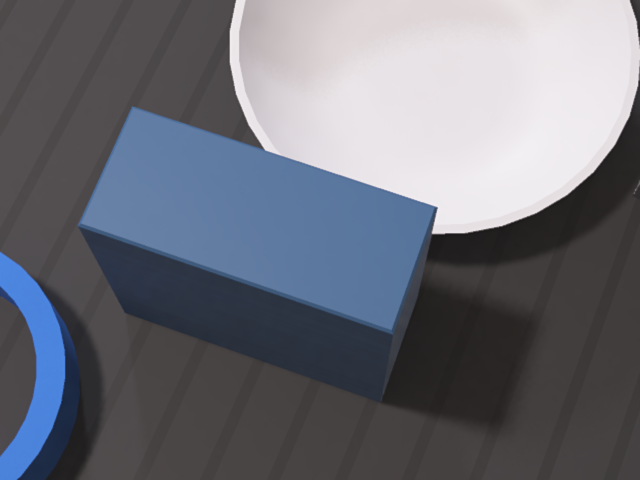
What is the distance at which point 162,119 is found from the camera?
13.49 inches

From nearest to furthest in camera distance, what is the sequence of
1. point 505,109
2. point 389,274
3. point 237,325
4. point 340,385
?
point 389,274 < point 237,325 < point 340,385 < point 505,109

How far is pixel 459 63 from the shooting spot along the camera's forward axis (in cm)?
43.7

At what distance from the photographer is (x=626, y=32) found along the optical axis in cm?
41.5

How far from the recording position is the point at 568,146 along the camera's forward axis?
41.3 cm

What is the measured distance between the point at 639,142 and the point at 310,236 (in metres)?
0.155

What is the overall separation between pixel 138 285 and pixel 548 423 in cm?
13.8

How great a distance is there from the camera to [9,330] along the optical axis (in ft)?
1.342

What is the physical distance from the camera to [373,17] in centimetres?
44.4

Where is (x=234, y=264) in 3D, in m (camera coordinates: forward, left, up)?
(0.328, 0.023, -0.007)

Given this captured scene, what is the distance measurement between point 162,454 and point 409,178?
0.404ft

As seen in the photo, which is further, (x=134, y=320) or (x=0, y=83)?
(x=0, y=83)

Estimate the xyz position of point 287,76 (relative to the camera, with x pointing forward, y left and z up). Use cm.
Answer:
(42.8, 1.1, 5.7)

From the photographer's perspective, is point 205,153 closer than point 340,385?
Yes

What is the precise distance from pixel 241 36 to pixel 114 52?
55mm

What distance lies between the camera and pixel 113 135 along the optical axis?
433mm

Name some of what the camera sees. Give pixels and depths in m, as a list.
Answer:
- bowl (441,95): 0.433 m

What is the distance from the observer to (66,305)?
41.2 cm
